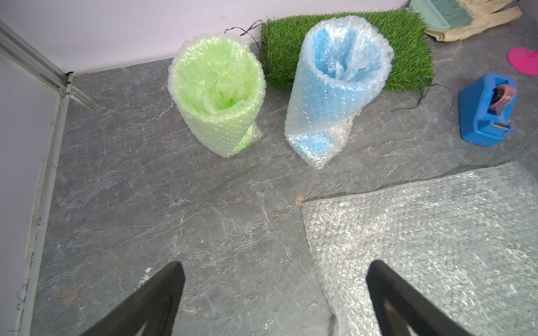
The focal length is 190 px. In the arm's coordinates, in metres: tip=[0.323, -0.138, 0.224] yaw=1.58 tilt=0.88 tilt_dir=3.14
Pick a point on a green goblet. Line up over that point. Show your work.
Green goblet: pixel (217, 96)
Going straight down, the gripper lands at: (270, 259)
Offset right in the picture ≈ -0.061 m
Offset up in the picture ≈ 0.164 m
Picture right, in the arm's axes = (cos(yaw), sin(yaw)) = (cos(1.58), sin(1.58)) = (-0.009, 1.000)
Picture up, in the arm's axes = (-sin(yaw), cos(yaw)) = (-1.000, -0.009)
Move = offset right × picture right + offset up × picture up = -0.061 × (-0.009, 1.000) + 0.164 × (-1.000, -0.009) = (-0.163, -0.062) m
Target = tip + move = (0.323, -0.138) + (-0.163, -0.062) = (0.160, -0.200) m
Distance to move = √((-0.163)² + (-0.062)²) = 0.174 m
Already lined up (within 0.02 m)? 0.174 ≥ 0.02, so no
